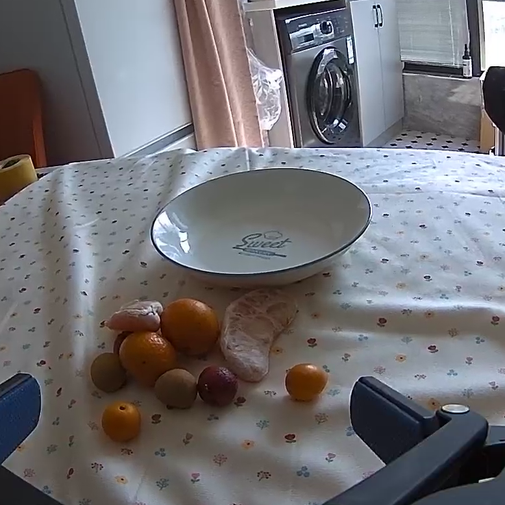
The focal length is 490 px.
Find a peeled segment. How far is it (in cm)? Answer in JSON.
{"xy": [252, 321], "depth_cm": 34.5}
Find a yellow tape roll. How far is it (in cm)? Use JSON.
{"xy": [15, 172], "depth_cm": 71.6}
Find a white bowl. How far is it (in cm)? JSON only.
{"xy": [270, 224], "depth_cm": 47.9}
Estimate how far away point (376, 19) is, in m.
2.156
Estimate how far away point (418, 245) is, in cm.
40.7
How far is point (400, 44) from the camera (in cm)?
251.5
